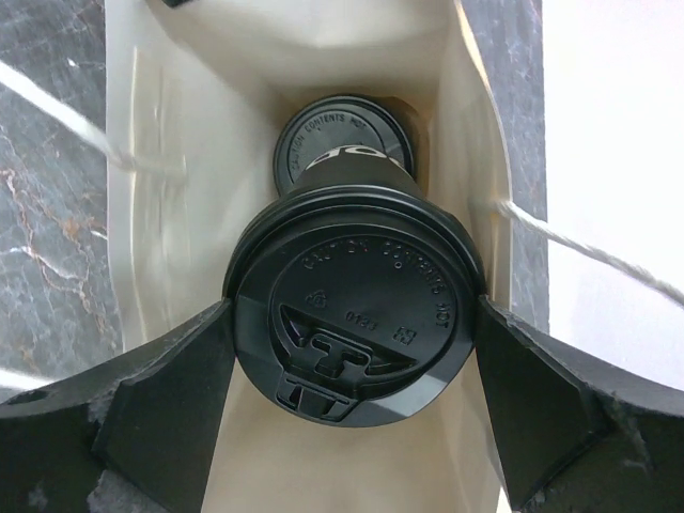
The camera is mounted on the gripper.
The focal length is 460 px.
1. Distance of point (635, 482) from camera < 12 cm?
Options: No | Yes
Yes
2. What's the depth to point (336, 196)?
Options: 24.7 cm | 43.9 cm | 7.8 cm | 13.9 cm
13.9 cm
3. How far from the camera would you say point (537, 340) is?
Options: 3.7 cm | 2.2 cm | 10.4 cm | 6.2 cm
10.4 cm
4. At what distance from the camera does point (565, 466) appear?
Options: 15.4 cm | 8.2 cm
8.2 cm
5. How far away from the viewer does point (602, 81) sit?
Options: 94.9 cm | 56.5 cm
56.5 cm
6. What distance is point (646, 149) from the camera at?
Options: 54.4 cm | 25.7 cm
54.4 cm
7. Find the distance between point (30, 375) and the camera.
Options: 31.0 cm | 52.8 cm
31.0 cm
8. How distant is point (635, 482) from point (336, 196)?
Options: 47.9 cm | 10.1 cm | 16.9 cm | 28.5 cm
10.1 cm
